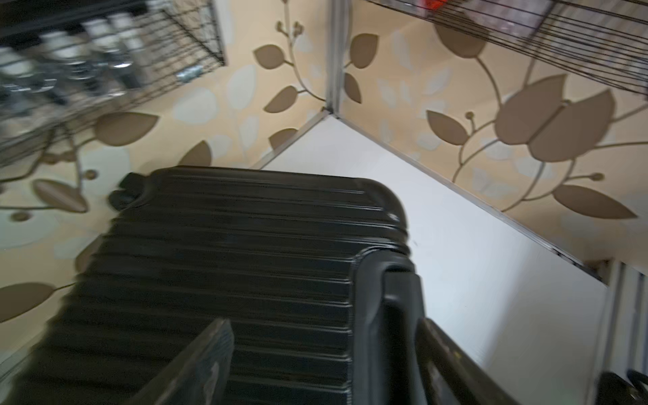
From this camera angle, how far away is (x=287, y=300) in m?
0.216

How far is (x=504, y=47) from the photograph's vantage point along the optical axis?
0.383m

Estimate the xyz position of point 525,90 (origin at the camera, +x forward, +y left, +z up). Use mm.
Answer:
(406, -365, 187)

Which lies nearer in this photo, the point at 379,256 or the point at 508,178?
the point at 379,256

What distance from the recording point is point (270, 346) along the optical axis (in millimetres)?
197

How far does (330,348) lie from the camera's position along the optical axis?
19.5 cm

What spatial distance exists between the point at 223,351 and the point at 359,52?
0.666 metres

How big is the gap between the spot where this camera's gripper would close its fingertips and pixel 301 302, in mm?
128

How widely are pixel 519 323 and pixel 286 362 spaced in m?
0.437

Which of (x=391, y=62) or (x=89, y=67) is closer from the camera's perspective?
(x=89, y=67)

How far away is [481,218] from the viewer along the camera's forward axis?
0.503m

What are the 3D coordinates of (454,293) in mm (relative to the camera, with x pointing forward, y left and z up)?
(422, -245, -162)

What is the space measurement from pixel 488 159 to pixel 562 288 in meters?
0.273

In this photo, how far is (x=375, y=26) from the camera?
1.724ft

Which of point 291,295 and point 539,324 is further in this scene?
point 539,324

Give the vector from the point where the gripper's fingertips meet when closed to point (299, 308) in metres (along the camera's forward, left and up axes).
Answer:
(0.117, 0.023, -0.044)

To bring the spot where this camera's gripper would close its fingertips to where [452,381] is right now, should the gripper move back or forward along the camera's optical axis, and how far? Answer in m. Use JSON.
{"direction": "back", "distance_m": 0.027}

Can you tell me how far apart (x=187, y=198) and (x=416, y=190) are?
1.544 ft

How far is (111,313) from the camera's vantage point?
0.692 feet

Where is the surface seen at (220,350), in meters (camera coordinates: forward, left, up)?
(0.085, 0.039, -0.053)

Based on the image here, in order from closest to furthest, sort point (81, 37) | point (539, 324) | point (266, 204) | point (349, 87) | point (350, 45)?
point (81, 37), point (266, 204), point (539, 324), point (350, 45), point (349, 87)

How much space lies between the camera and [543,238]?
1.623 ft

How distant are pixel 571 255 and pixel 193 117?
820 mm

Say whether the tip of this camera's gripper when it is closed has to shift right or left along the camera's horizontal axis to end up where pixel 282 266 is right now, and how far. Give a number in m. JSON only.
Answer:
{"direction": "left", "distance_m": 0.042}

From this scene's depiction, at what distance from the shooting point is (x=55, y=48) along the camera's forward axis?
6.31 inches

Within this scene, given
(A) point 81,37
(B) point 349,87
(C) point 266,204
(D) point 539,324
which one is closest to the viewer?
(A) point 81,37

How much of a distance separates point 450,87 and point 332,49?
11.28 inches
